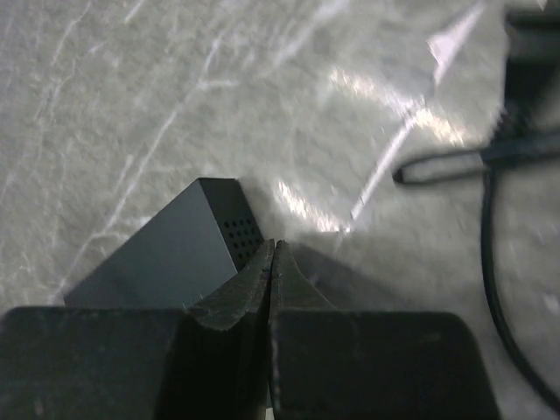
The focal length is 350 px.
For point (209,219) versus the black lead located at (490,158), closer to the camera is the black lead located at (490,158).
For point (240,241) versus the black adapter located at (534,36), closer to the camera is the black adapter located at (534,36).
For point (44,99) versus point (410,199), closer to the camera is point (410,199).
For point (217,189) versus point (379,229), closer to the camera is point (379,229).
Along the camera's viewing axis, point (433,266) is 12.3 centimeters out.
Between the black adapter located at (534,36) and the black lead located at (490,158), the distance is 3.7 centimeters.
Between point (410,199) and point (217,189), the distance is 8.3 centimeters.
